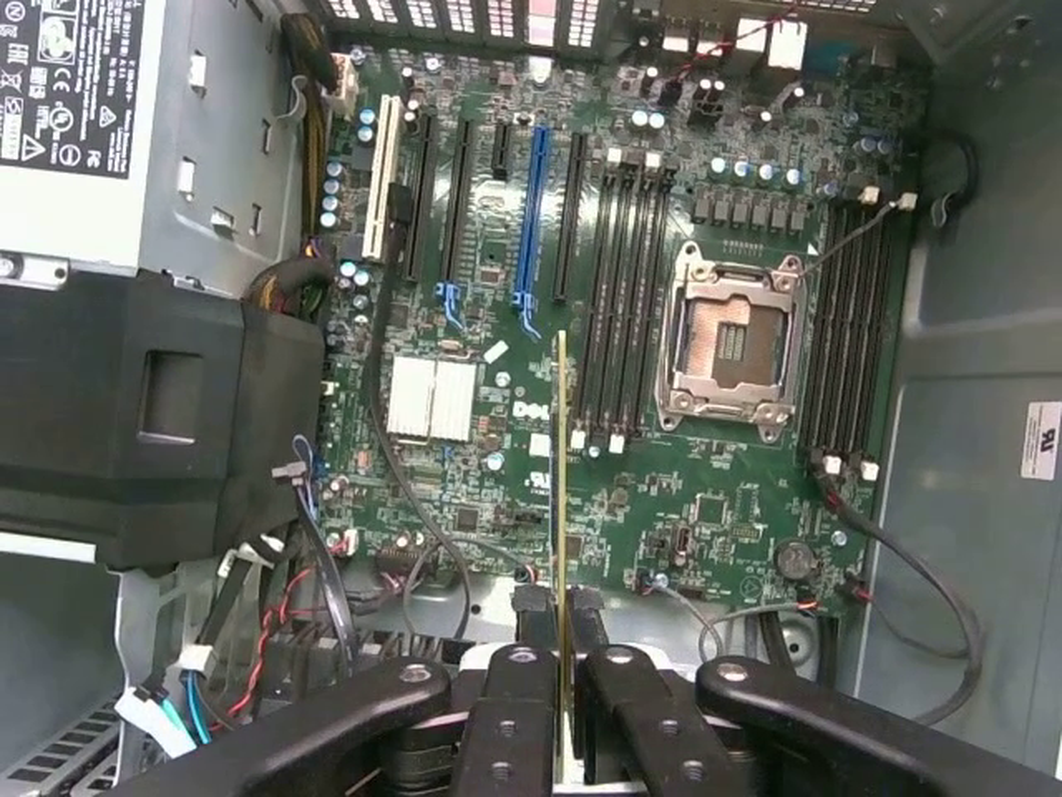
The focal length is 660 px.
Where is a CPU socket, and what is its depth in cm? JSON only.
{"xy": [727, 357], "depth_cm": 35.8}
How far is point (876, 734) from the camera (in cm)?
8.4
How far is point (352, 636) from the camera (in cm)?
26.3
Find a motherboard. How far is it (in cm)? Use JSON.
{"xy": [639, 208], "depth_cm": 35.6}
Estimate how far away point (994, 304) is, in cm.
29.4
